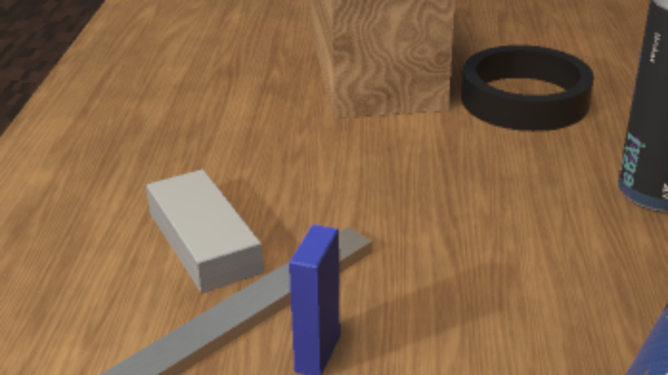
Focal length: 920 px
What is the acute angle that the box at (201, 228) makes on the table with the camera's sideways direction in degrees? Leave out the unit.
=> 62
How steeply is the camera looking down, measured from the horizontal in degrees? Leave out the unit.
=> 33
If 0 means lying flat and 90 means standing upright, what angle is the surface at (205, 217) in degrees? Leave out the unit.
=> 0
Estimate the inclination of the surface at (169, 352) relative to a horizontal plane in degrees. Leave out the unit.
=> 1
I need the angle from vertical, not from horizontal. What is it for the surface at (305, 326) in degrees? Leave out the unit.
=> 0
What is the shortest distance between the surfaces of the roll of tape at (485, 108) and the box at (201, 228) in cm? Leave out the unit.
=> 21.1
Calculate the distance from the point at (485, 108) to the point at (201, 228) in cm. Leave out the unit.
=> 24.4
